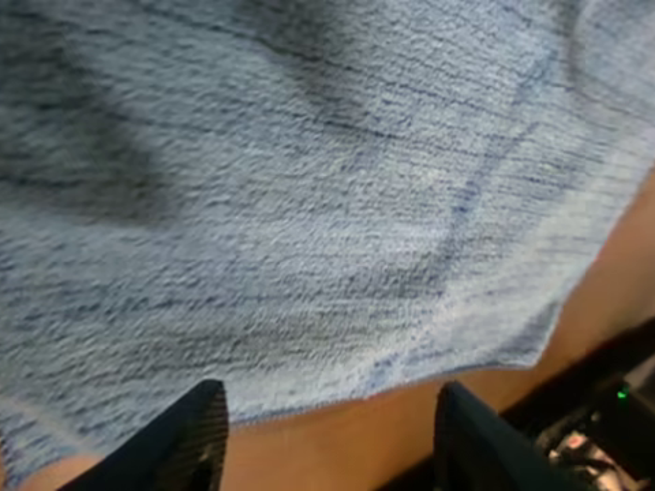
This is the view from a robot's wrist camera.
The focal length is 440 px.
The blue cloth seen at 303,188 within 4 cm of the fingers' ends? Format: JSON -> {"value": false}
